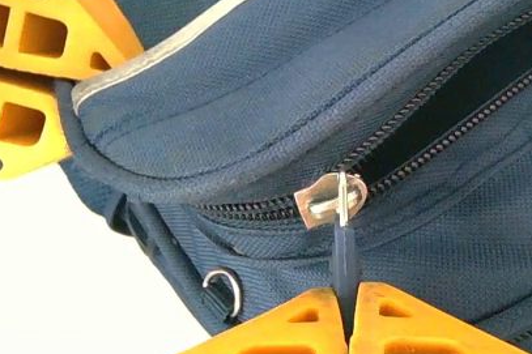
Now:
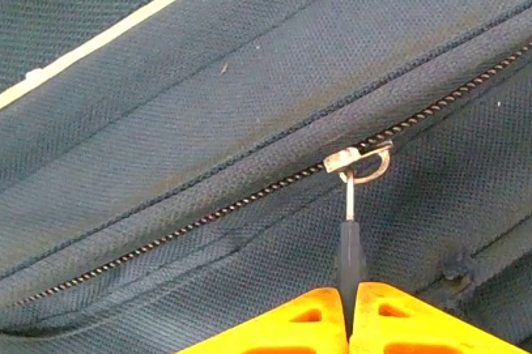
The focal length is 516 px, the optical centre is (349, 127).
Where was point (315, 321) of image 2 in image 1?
on the gripper
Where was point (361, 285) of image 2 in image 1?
on the gripper
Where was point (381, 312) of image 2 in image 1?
on the gripper
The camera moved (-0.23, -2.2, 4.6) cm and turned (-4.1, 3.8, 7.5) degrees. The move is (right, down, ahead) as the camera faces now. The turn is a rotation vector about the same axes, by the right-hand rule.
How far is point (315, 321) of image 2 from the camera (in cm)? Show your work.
Same point in image 1: it moves with the camera, so can't triangulate
Depth by eye ≈ 8.0 cm
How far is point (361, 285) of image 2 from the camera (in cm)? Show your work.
Same point in image 1: it moves with the camera, so can't triangulate
Depth by eye ≈ 8.9 cm
